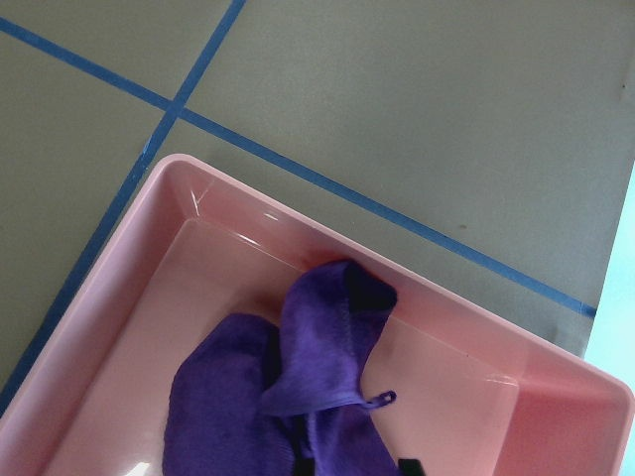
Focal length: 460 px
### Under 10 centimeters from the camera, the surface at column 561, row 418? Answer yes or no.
No

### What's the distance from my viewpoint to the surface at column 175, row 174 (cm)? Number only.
27.0

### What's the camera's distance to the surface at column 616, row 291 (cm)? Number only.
41.9

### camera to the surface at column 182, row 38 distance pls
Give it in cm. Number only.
38.6

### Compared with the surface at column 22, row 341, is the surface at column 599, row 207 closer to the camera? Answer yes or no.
No

